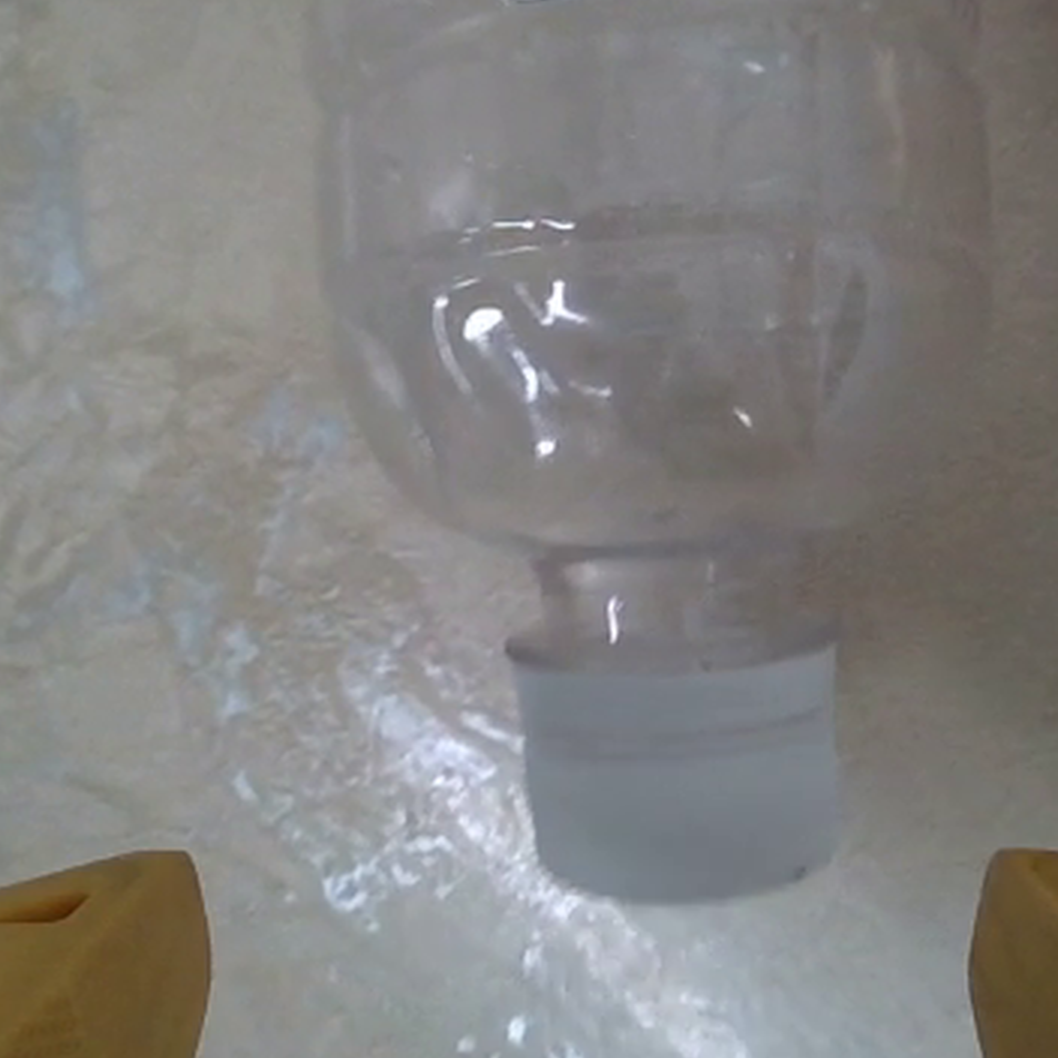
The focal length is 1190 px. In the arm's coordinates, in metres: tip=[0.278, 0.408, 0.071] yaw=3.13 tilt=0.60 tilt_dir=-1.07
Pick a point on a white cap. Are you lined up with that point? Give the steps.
White cap: at (680, 785)
Spot straight below the gripper: (629, 871)
Offset right in the picture ~ 0.005 m
Offset up in the picture ~ 0.008 m
Picture right, in the arm's axes = (cos(yaw), sin(yaw)) = (cos(3.13), sin(3.13)) = (-1.000, 0.012)
Picture up, in the arm's axes = (-sin(yaw), cos(yaw)) = (-0.012, -1.000)
Move = offset right * picture right + offset up * picture up = 0.005 * (-1.000, 0.012) + 0.008 * (-0.012, -1.000) = (-0.005, -0.008) m
Goal = tip + move = (0.278, 0.408) + (-0.005, -0.008) = (0.273, 0.400) m
Distance to move = sqrt((-0.005)**2 + (-0.008)**2) = 0.009 m
Lined up (within 0.02 m)? 0.009 < 0.02, so yes
